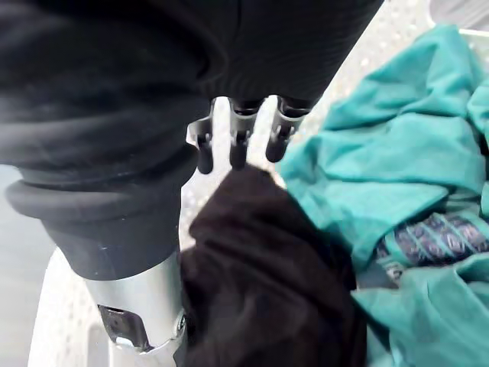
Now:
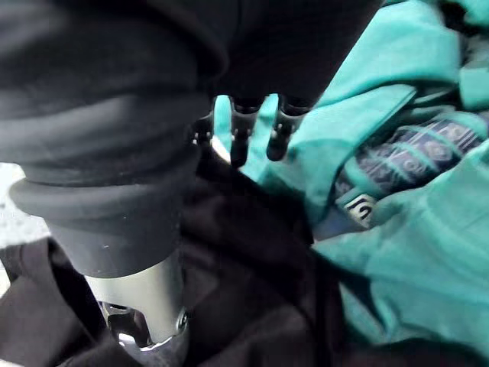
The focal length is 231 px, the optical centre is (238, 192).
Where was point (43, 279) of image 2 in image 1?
hidden
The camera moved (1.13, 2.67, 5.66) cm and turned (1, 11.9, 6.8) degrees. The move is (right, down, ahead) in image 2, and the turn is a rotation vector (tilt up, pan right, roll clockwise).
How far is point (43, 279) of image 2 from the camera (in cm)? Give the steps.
Same point in image 1: hidden, so can't triangulate
Depth: about 11.9 cm
